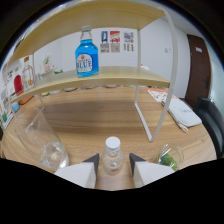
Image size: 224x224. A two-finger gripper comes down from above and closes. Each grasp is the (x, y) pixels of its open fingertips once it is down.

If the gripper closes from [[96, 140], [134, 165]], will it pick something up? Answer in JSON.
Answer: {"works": true}

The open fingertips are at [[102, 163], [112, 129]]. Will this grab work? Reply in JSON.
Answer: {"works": false, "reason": "blocked"}

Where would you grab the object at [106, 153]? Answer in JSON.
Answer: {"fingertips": [[95, 157], [129, 156]]}

